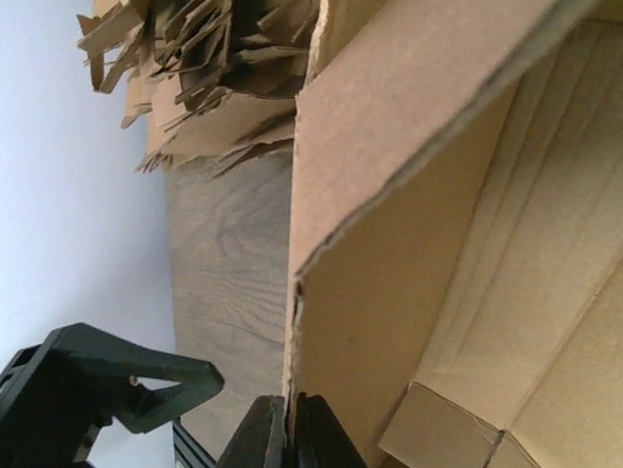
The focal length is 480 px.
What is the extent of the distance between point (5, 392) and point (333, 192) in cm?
19.3

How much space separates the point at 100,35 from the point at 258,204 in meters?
0.20

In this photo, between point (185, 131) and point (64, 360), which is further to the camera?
point (185, 131)

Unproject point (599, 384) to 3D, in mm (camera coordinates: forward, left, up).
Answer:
(194, -115, -61)

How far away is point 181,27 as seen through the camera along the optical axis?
12.54 inches

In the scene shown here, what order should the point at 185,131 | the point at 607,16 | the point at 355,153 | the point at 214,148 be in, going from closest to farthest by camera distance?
the point at 355,153 < the point at 607,16 < the point at 185,131 < the point at 214,148

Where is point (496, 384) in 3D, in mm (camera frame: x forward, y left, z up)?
(229, -88, -72)

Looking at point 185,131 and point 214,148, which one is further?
point 214,148

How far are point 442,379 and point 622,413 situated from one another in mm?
82

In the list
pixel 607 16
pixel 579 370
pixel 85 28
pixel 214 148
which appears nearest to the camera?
pixel 607 16

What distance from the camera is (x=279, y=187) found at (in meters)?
0.41

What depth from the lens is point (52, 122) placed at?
2.248ft

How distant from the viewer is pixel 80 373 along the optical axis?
8.58 inches

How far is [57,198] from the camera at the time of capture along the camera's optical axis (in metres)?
0.68

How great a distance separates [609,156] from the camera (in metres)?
0.18

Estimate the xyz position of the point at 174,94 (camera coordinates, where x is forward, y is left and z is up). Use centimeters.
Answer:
(36.4, 10.6, 10.8)

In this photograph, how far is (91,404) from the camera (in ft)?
0.76

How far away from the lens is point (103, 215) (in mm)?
717

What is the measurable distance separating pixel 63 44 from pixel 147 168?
0.25 m

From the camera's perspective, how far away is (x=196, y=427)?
648 mm

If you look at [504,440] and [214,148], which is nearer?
[504,440]

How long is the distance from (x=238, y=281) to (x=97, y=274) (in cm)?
33.4

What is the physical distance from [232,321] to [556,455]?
0.36 metres
